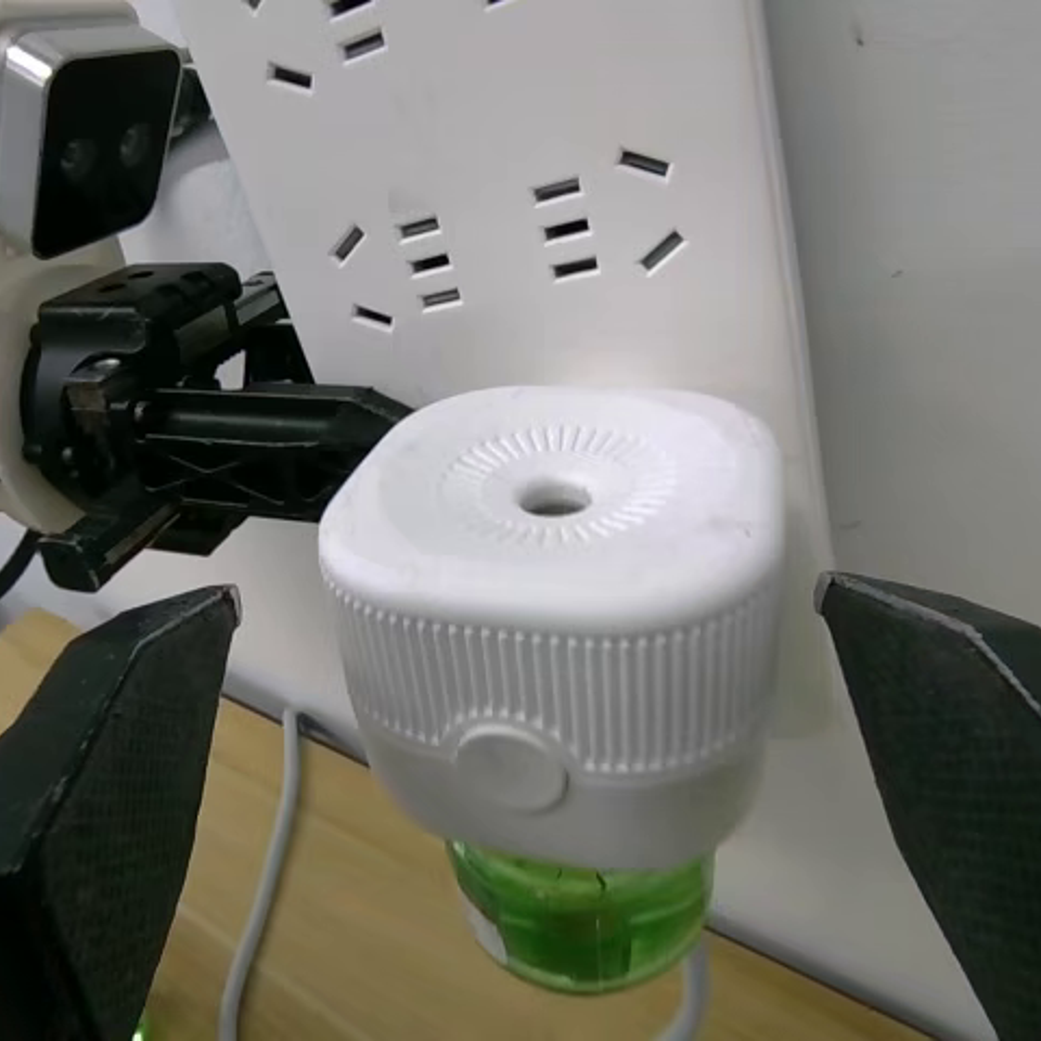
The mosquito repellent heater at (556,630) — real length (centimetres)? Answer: Roughly 9.5 centimetres.
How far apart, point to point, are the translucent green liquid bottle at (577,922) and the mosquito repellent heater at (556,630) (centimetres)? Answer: About 6.0 centimetres apart.
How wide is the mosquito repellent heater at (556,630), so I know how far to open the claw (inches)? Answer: I'd put it at 2.0 inches.
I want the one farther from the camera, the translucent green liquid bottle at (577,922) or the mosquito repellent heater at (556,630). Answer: Looks like the translucent green liquid bottle.
